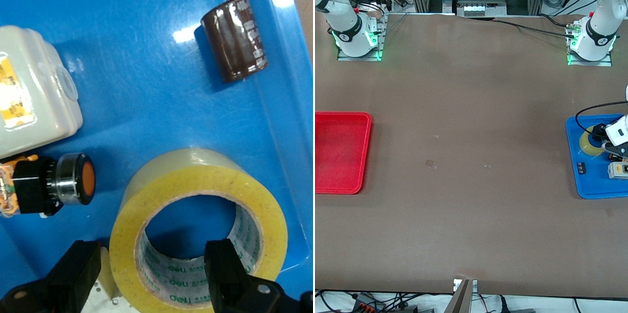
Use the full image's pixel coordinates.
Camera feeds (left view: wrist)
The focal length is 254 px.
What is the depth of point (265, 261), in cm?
16.0
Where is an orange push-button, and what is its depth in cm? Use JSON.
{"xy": [38, 186], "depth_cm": 15.5}
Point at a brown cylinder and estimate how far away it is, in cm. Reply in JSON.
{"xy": [235, 40], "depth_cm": 14.5}
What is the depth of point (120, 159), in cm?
18.4
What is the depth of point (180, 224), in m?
0.201
